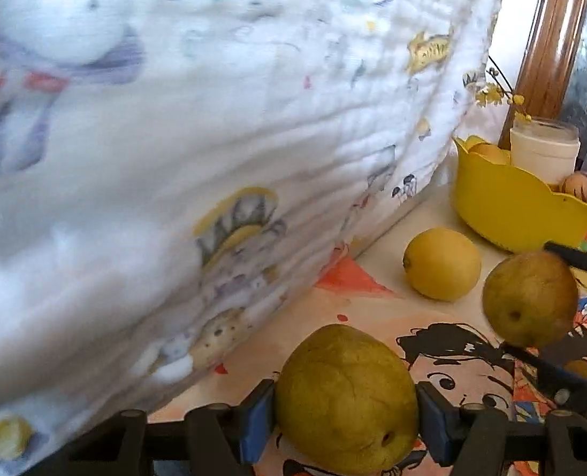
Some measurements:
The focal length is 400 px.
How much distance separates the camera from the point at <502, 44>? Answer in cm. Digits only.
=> 48.1
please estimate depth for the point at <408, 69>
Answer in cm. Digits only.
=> 15.4
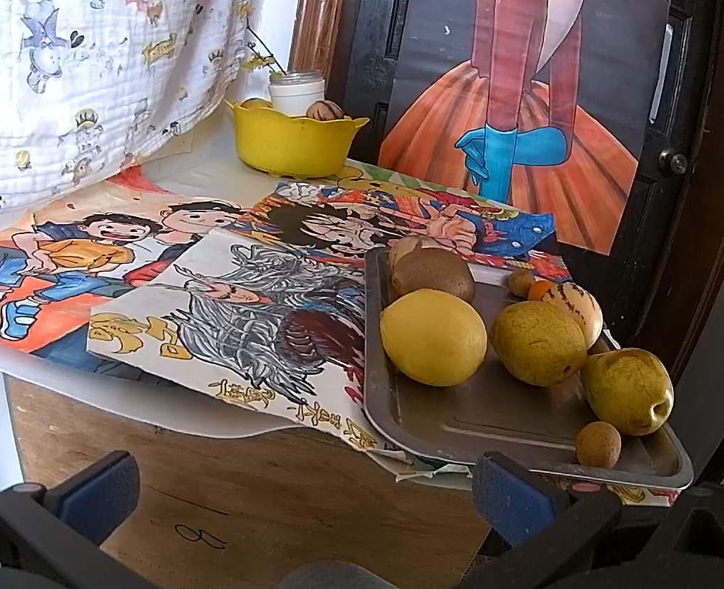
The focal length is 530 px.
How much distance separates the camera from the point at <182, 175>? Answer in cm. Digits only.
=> 66.2
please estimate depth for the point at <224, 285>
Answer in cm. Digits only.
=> 36.9
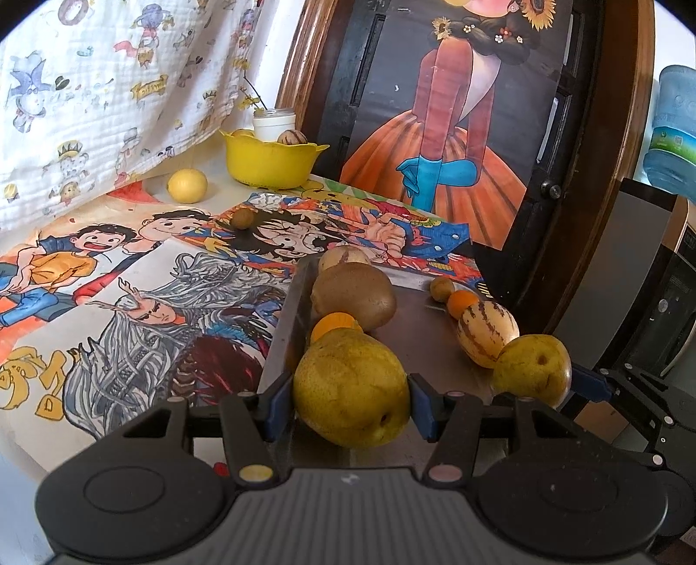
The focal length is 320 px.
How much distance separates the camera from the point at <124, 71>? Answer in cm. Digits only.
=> 21.6
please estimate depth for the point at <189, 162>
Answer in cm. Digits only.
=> 50.0
